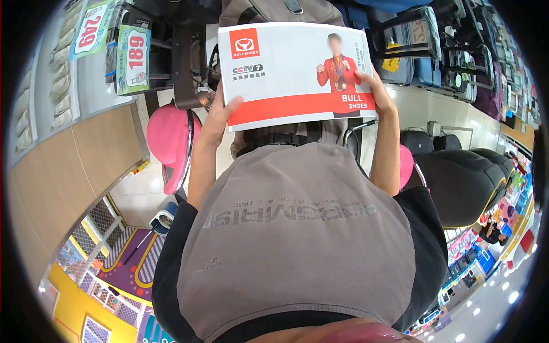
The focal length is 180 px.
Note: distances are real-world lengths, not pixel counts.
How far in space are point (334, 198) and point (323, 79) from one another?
24.0cm

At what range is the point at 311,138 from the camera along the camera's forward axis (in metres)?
0.38

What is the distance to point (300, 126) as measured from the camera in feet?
1.29

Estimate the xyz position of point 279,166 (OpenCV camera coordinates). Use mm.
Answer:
(4, -7, 280)

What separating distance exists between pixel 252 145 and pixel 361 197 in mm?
248

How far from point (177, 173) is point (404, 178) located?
56.77 inches

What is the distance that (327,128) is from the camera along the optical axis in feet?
1.40

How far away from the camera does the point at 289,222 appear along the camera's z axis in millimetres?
192

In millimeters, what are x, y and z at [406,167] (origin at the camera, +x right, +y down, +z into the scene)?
(936, -25, 1024)

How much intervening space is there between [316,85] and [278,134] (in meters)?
0.13

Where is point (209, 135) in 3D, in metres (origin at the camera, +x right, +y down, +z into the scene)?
(-0.122, -0.063, 0.301)

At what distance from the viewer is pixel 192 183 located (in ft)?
1.12

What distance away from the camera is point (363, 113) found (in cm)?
35.4

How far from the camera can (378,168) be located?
379 millimetres

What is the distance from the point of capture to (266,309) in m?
0.12

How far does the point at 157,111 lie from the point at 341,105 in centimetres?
93.3

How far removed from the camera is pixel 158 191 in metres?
1.99
